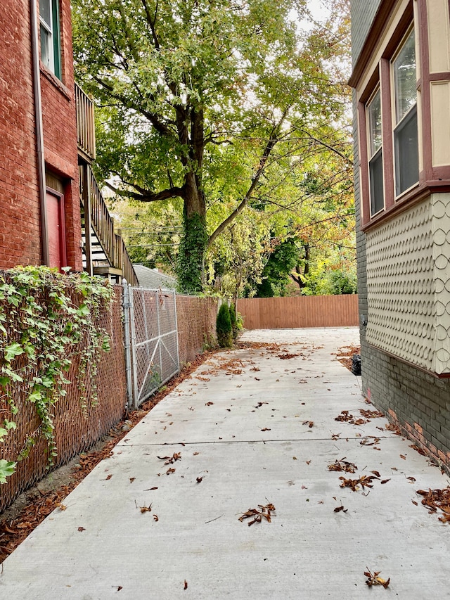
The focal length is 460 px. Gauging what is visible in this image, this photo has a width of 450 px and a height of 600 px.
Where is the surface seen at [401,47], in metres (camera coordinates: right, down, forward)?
(1.82, -2.61, 4.73)

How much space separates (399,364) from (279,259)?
86.8 ft

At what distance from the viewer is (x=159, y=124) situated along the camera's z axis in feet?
54.0

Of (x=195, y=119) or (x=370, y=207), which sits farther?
(x=195, y=119)

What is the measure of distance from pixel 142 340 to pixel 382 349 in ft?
12.7

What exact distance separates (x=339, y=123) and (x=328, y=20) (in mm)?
2930

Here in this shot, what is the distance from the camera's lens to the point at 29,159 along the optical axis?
6598 millimetres

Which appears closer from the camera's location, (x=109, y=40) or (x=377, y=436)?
(x=377, y=436)

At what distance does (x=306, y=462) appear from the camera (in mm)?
4473

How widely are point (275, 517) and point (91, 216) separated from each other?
29.7ft

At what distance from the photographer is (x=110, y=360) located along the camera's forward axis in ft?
19.2

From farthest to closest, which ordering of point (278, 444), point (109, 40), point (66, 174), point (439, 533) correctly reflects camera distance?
point (109, 40)
point (66, 174)
point (278, 444)
point (439, 533)

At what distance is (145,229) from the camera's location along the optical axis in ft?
115

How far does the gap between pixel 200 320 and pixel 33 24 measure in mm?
9423

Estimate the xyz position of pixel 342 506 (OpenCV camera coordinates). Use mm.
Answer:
(885, 1562, 3467)

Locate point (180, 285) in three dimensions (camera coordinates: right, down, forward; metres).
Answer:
(-1.71, -0.54, 17.56)

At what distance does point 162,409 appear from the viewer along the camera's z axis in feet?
23.1

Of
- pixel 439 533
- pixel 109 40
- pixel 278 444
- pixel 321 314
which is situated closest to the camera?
pixel 439 533

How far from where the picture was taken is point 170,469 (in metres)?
4.43

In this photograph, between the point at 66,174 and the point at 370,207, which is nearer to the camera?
the point at 370,207

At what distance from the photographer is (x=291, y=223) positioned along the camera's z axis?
26781 mm

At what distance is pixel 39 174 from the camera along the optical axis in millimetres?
6820

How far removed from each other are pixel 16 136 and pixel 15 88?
63 cm
